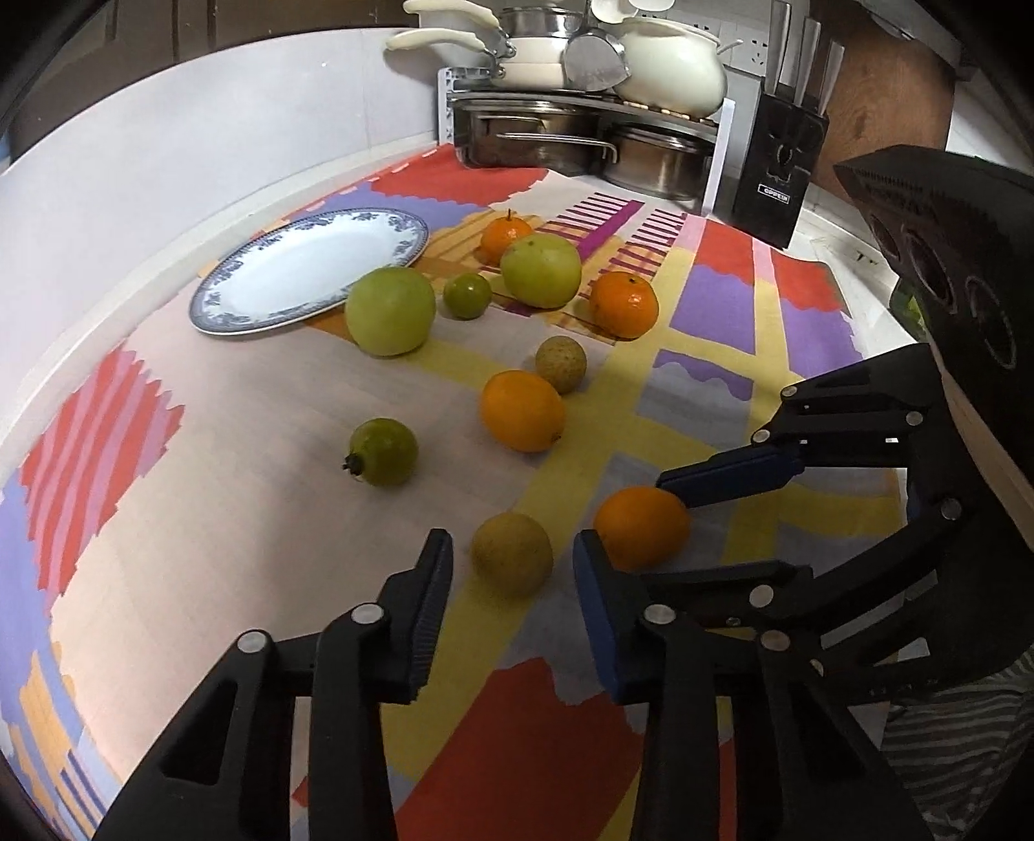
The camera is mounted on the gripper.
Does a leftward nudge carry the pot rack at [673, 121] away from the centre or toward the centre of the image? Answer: Toward the centre.
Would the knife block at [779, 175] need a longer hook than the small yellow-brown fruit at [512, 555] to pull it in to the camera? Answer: Yes.
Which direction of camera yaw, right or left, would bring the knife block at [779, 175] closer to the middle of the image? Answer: Right.
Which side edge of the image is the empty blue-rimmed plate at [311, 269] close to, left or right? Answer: Left.
